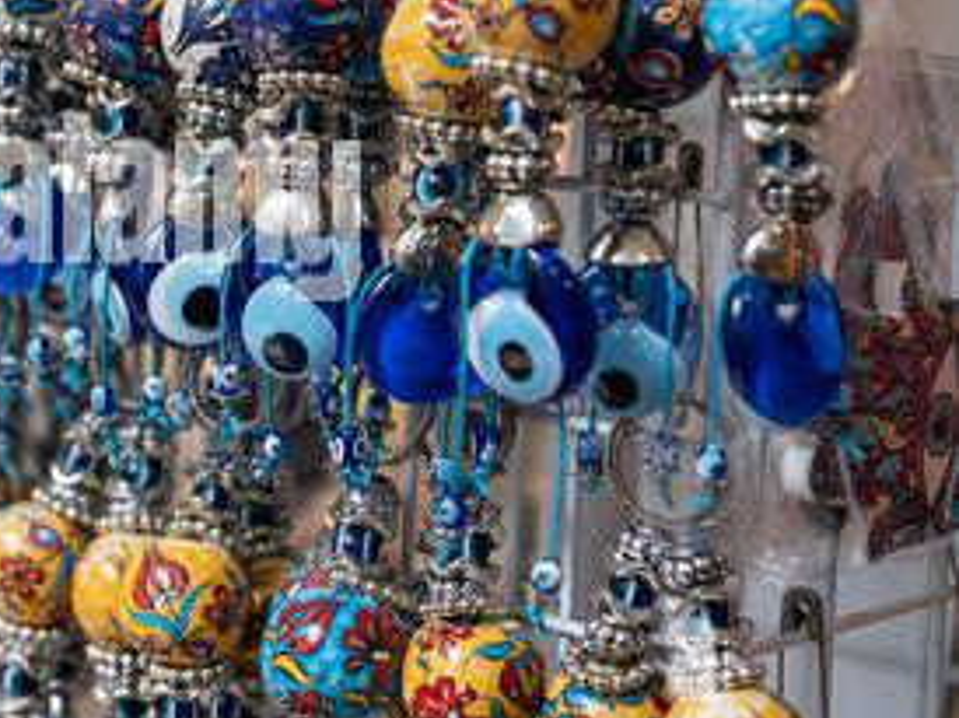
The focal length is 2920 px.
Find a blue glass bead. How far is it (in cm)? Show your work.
Position in the image: (782, 19)
Edges: (705, 12), (859, 33)
Size in pixels = √((859 − 705)² + (33 − 12)²) = 155 px
True size ≈ 2.9 cm
Distance from the camera = focal length × true size / size in pixels = 2920 × 2.9 / 155 = 54.6 cm
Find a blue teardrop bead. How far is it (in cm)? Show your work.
Position in the image: (785, 348)
Edges: (771, 285), (799, 425)
Size in pixels = √((799 − 771)² + (425 − 285)²) = 143 px
True size ≈ 2.7 cm
Distance from the camera = focal length × true size / size in pixels = 2920 × 2.7 / 143 = 55.1 cm
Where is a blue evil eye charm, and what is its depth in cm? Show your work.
Position in the image: (530, 327)
Edges: (516, 250), (540, 401)
Size in pixels = √((540 − 516)² + (401 − 250)²) = 153 px
True size ≈ 2.9 cm
Distance from the camera = focal length × true size / size in pixels = 2920 × 2.9 / 153 = 55.3 cm
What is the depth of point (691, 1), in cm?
57.1
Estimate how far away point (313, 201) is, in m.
0.61
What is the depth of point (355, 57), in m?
0.60
